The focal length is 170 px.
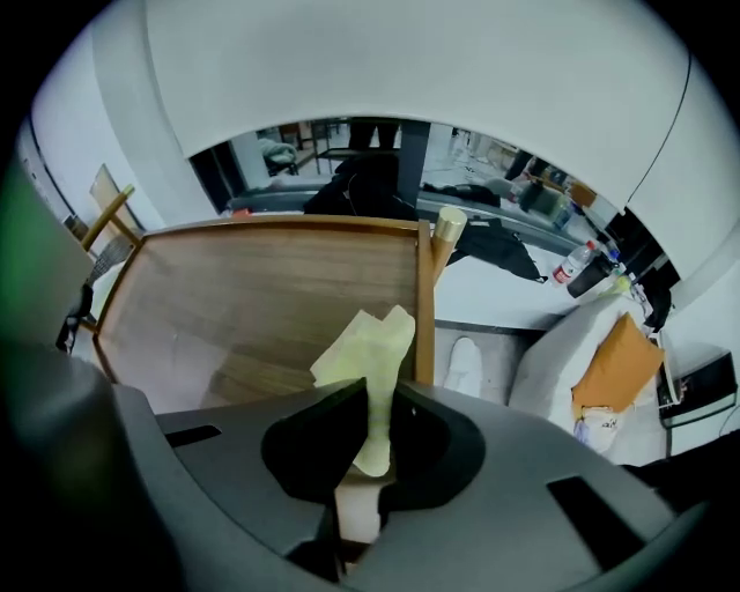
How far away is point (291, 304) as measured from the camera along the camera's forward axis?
14.7cm

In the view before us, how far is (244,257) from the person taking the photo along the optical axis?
176 millimetres

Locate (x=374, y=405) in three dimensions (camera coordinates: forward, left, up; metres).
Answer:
(0.101, 0.001, -0.070)

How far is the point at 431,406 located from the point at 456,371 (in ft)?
2.44

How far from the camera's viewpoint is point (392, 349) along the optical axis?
117mm

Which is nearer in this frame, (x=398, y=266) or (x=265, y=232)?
(x=398, y=266)

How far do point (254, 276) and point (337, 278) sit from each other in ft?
0.30

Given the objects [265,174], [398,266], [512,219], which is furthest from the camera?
[265,174]

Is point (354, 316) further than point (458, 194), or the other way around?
point (458, 194)

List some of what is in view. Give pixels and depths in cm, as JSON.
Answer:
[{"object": "cloth", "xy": [368, 341], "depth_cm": 12.6}]

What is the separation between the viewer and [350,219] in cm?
17.9

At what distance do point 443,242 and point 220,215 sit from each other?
1.06m

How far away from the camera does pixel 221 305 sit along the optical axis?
14.7 centimetres

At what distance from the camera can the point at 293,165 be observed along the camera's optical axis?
3.728 feet

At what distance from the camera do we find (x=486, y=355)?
723mm

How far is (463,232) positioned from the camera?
0.55 metres

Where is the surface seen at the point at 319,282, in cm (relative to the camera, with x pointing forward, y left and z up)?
(15.7, 5.2, 1.2)

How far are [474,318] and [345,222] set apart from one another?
0.73 meters
